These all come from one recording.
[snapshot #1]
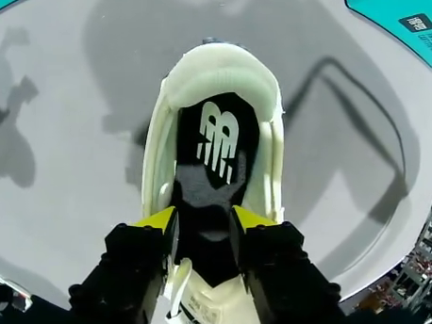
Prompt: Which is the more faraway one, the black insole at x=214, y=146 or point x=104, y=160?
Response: Point x=104, y=160

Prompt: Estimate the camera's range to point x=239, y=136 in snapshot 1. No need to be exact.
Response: Roughly 14 centimetres

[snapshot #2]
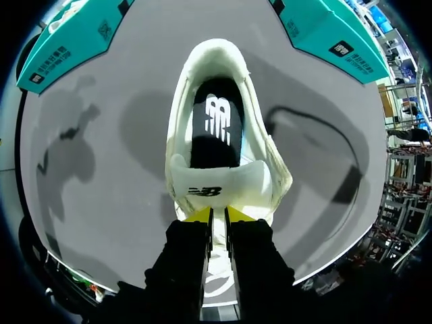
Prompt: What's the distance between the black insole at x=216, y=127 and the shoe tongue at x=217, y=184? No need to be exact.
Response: Roughly 7 centimetres

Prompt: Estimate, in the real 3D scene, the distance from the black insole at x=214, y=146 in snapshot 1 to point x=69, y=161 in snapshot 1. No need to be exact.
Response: Roughly 16 centimetres

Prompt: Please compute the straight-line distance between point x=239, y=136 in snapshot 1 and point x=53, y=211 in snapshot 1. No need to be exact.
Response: Roughly 25 centimetres

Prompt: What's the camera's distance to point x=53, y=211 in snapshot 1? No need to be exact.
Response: Roughly 19 centimetres

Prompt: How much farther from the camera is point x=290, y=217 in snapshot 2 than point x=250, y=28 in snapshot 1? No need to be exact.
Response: 6 centimetres

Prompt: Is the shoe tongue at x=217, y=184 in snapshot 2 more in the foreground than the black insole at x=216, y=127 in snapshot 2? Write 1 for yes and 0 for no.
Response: 1

